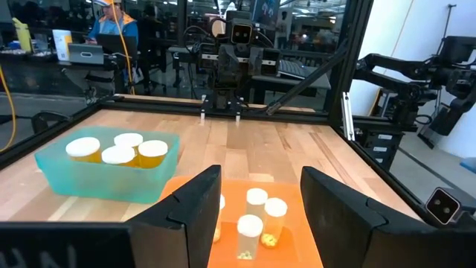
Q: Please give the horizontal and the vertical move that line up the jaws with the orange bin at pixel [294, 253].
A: Right: 2.4 inches, then down: 7.6 inches
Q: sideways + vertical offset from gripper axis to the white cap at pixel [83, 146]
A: Left: 10.0 inches, then down: 3.4 inches
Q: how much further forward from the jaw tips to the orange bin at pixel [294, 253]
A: 5.7 inches
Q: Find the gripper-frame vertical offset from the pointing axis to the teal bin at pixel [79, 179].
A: Down: 4.9 inches
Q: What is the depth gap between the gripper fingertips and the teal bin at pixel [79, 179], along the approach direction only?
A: 8.4 inches
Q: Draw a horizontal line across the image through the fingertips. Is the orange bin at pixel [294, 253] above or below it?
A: Below
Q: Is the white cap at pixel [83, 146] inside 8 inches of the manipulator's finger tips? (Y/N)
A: N
